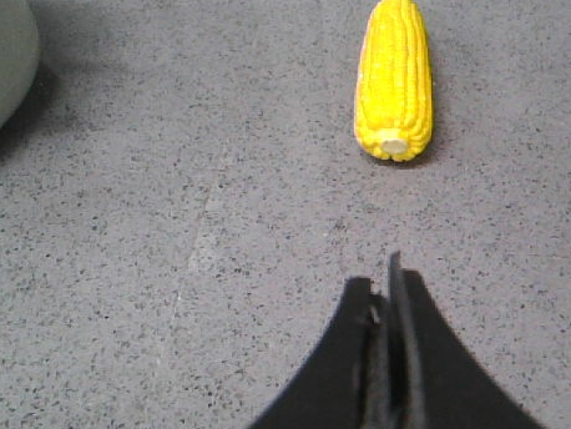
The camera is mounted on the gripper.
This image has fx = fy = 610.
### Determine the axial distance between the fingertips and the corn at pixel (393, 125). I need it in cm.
26.4 centimeters

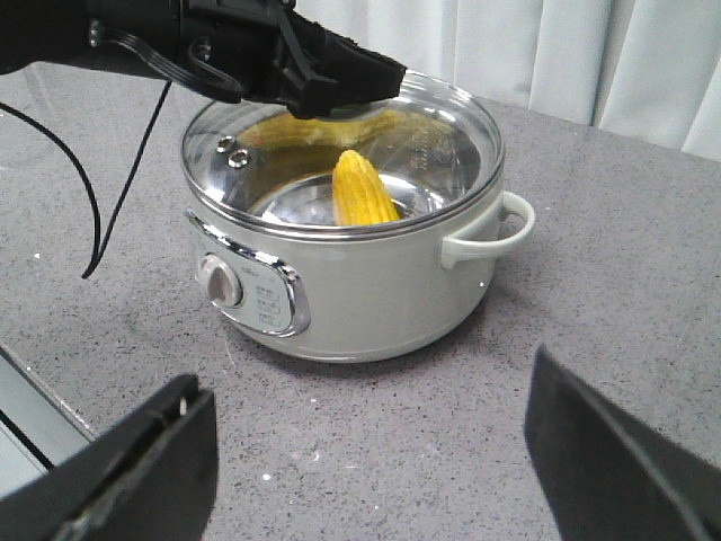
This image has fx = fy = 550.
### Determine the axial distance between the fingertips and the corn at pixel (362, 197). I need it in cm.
32.2 centimeters

